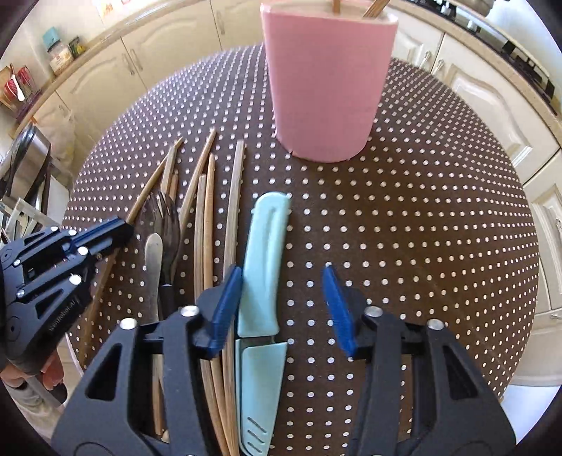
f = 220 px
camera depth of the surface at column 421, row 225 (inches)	5.2
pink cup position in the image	column 326, row 81
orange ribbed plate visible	N
